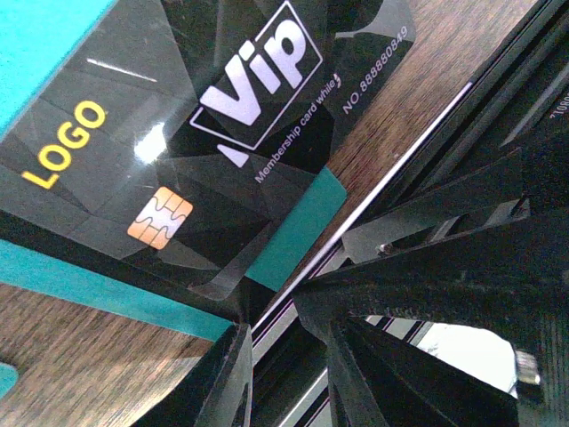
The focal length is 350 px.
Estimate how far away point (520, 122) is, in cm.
15.6
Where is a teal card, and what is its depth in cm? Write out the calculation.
Pixel: (293, 235)
Endpoints: (260, 283), (337, 181)
Apparent size = sqrt((337 - 260)**2 + (283 - 181)**2) = 128 px
Actual size ~ 3.4 cm
Depth = focal length * actual size / apparent size = 350 * 3.4 / 128 = 9.3 cm
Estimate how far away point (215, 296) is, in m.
0.09
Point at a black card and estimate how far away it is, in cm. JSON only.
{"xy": [179, 133], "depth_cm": 6.3}
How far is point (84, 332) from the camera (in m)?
0.07
